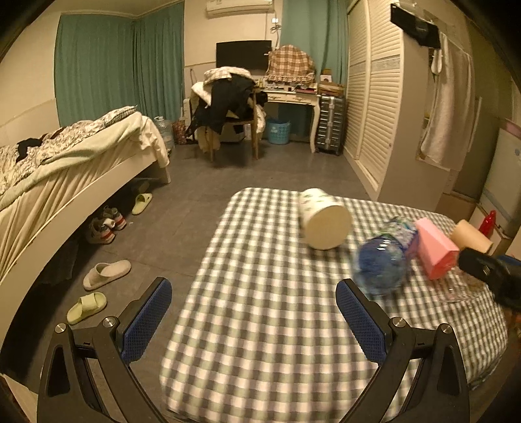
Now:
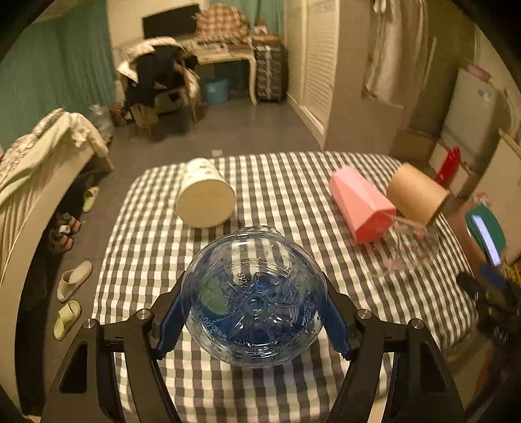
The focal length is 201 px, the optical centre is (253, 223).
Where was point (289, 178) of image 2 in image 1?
[378, 222]
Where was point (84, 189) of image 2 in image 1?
[136, 192]
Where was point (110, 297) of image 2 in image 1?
[215, 295]
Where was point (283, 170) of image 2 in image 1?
[372, 214]
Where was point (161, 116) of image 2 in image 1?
[222, 144]
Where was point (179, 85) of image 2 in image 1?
[249, 118]
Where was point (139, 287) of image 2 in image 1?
[255, 291]
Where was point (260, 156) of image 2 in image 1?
[351, 199]
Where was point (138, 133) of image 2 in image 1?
[197, 155]
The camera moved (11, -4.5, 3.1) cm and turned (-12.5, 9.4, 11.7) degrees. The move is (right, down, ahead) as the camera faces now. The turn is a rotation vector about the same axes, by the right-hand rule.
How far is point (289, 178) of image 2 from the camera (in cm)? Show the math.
Match in image 1: (378, 222)
Lens distortion: too large to triangulate
Estimated depth ≈ 31.6 cm
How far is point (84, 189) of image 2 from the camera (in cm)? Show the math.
Match in image 1: (136, 192)
Lens distortion: too large to triangulate
Estimated depth ≈ 111.8 cm
